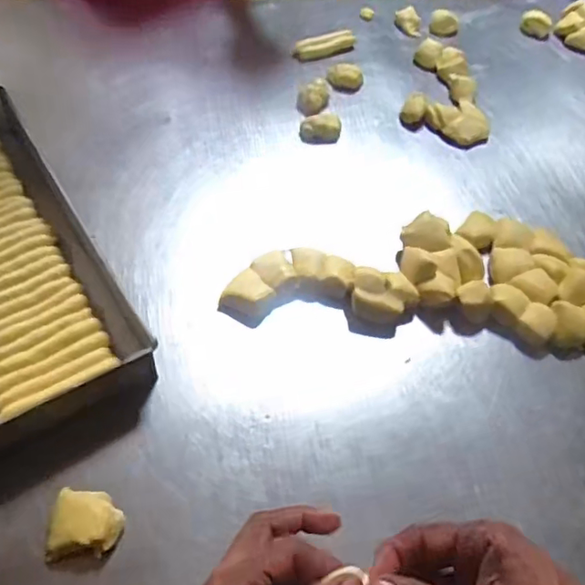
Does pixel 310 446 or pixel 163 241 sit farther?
pixel 163 241

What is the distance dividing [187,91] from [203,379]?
45.8 centimetres

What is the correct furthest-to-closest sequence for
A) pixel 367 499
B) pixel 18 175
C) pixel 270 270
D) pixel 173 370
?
pixel 18 175 > pixel 270 270 > pixel 173 370 > pixel 367 499

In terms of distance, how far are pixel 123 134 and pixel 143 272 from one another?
0.233 m

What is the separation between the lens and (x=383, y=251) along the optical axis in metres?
0.644

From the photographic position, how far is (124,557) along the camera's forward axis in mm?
424

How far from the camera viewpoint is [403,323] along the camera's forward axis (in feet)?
1.894

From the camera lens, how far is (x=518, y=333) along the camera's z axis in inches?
22.34

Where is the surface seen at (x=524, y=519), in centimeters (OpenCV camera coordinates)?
(19.3, 18.9, 46.4)

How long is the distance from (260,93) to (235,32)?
158 mm

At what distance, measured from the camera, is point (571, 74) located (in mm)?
905

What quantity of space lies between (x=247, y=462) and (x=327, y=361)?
0.129m

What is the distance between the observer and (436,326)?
57.3cm

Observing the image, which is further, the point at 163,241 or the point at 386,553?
the point at 163,241

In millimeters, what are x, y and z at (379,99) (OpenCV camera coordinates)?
(127, -280, 810)

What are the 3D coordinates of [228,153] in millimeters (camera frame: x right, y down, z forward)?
(-83, -180, 722)

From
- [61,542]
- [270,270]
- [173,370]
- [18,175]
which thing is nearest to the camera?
[61,542]

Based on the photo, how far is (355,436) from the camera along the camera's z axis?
0.498m

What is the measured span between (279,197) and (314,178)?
6.0cm

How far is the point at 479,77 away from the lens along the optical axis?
869 mm

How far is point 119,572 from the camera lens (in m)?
0.418

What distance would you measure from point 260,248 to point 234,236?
0.035 metres
